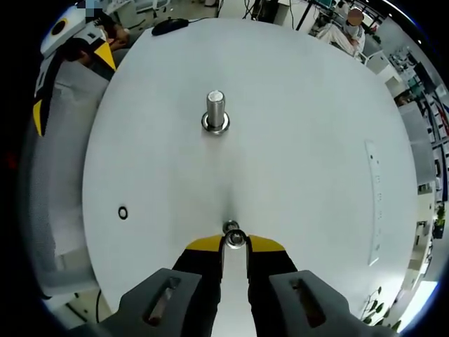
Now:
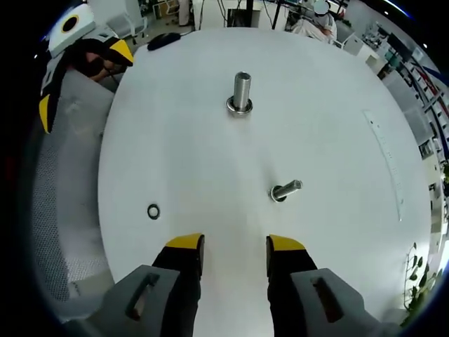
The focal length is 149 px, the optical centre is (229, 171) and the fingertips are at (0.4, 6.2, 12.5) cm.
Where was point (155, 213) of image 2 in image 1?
[123, 215]
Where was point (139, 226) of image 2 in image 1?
[112, 223]
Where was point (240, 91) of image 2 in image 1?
[214, 111]
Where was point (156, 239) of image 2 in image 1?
[125, 236]
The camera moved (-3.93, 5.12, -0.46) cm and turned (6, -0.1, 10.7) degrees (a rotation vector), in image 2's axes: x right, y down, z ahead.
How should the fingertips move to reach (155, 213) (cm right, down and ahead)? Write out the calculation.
In image 1: (123, 215)
Lens distortion: too large to triangulate
Estimated depth ~ 15.6 cm
Right of the camera ~ -8.8 cm
Down from the camera ~ 5.0 cm
Offset = (right, down, depth) - fingertips = (-8.8, 5.0, 15.6) - (0.4, 6.2, 12.5) = (-9.2, -1.2, 3.1) cm
Between the fingers? no
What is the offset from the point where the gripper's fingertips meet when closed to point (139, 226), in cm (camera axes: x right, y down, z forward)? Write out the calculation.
In image 1: (112, 223)
Lens distortion: too large to triangulate
Estimated depth ~ 15.0 cm
Right of the camera ~ -11.1 cm
Down from the camera ~ 6.8 cm
Offset = (right, down, depth) - fingertips = (-11.1, 6.8, 15.0) - (0.4, 6.2, 12.5) = (-11.5, 0.6, 2.5) cm
Between the fingers? no
